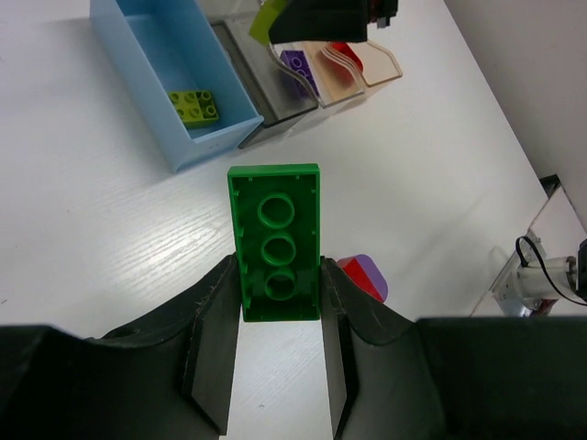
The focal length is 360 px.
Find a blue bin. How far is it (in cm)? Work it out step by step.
Pixel: (163, 48)
Endpoints: (130, 92), (218, 43)
Apparent span = √((218 - 130)² + (92 - 43)²) = 101 px
Real span ≈ 9.4 cm
Distance from the camera = focal length · real span / apparent span = 360 · 9.4 / 101 = 33.5 cm
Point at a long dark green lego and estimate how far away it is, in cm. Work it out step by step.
Pixel: (273, 197)
Endpoints: (236, 243), (318, 242)
Apparent span = √((318 - 236)² + (243 - 242)²) = 82 px
Real span ≈ 3.1 cm
Distance from the camera = focal length · real span / apparent span = 360 · 3.1 / 82 = 13.6 cm
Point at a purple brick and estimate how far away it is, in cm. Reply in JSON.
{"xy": [294, 59], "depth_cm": 44.1}
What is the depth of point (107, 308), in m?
0.294
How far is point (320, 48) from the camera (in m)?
0.462
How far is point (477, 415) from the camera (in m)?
0.029
